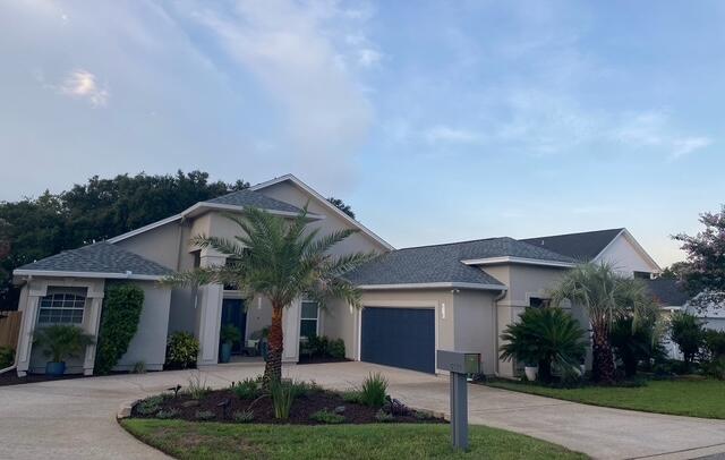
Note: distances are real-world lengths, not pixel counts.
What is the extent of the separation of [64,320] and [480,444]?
14.0 meters

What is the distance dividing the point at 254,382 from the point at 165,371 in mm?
7566

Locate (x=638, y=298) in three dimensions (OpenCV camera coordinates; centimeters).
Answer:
(867, 215, 1535)

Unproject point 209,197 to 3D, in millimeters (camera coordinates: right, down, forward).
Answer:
(-10666, -2243, 33938)

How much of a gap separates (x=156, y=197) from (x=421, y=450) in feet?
94.4

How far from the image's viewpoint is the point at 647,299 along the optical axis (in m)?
15.6

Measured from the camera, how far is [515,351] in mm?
14938

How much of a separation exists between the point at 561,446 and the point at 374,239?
18.0 m

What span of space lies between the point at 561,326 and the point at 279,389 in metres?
9.50

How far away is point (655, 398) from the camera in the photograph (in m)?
12.6

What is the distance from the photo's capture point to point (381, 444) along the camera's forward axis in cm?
663

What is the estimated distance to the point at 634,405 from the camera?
11602 mm

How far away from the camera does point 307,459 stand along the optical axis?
5961 millimetres

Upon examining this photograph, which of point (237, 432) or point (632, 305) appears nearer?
point (237, 432)

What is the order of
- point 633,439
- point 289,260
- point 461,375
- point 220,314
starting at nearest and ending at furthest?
point 461,375 < point 633,439 < point 289,260 < point 220,314

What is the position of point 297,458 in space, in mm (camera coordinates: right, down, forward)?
(-799, 2799, 5988)

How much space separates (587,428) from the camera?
893 centimetres

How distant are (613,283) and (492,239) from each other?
584cm

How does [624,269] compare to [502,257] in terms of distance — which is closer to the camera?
[502,257]

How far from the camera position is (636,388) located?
14508 mm

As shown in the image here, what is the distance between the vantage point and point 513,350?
15.0 m

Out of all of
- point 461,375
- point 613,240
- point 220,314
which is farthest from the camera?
point 613,240

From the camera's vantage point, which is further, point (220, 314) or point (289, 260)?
point (220, 314)
